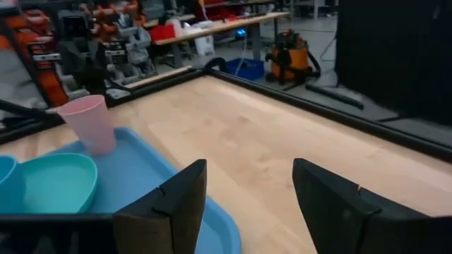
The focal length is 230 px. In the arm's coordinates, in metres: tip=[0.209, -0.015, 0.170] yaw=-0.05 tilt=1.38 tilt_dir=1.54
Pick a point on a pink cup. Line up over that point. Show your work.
Pink cup: at (90, 123)
Going straight down, the gripper lands: below the picture
Offset right in the picture ≈ -0.283 m
Offset up in the picture ≈ 0.287 m
Picture right, in the arm's axes = (cos(yaw), sin(yaw)) = (cos(-0.05), sin(-0.05)) = (0.999, -0.050)
Picture up, in the arm's axes = (-sin(yaw), cos(yaw)) = (0.050, 0.999)
Move = offset right × picture right + offset up × picture up = -0.283 × (0.999, -0.050) + 0.287 × (0.050, 0.999) = (-0.268, 0.301) m
Target = tip + move = (0.209, -0.015) + (-0.268, 0.301) = (-0.059, 0.286) m
Distance to move = √((-0.268)² + 0.301²) = 0.403 m
Lined up before moving (within 0.02 m)? 0.403 ≥ 0.02, so no
